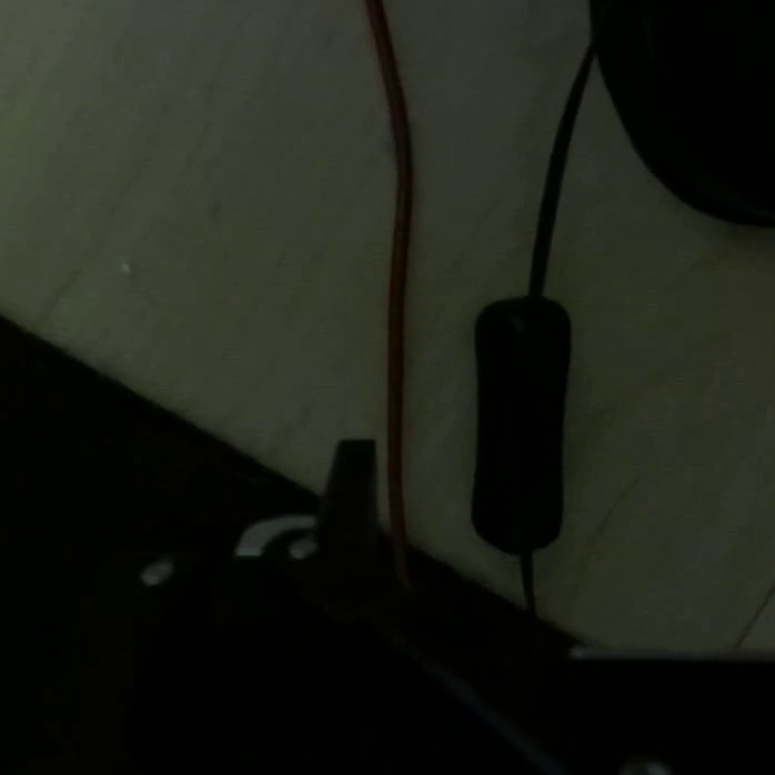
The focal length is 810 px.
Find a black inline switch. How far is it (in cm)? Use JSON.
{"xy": [524, 323], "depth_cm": 19.1}
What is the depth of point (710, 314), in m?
0.220
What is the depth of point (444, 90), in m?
0.180
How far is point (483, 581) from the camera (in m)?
0.216
